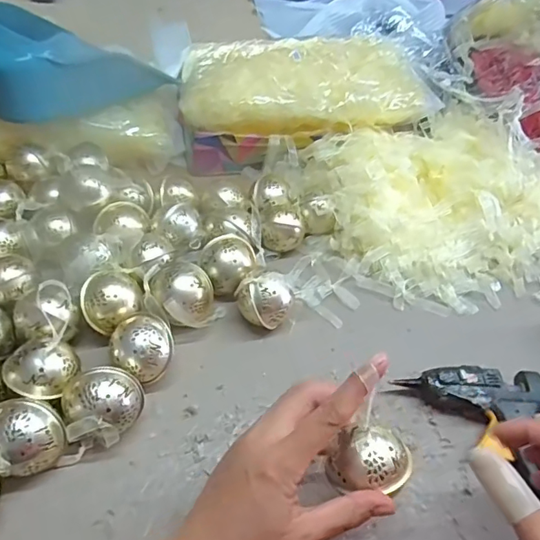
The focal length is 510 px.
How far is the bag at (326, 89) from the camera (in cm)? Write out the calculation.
Edge pixels: (180, 112), (439, 98)
Physical size ≈ 33.9 cm
Size in pixels = sqrt((439 - 180)^2 + (112 - 98)^2) = 259 px
Distance = focal length * physical size / size in pixels = 510 * 33.9 / 259 = 66.8 cm
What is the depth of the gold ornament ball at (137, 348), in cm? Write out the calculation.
Edge pixels: (116, 327), (168, 365)
Physical size ≈ 5.7 cm
Size in pixels = sqrt((168 - 116)^2 + (365 - 327)^2) = 64 px
Distance = focal length * physical size / size in pixels = 510 * 5.7 / 64 = 45.4 cm
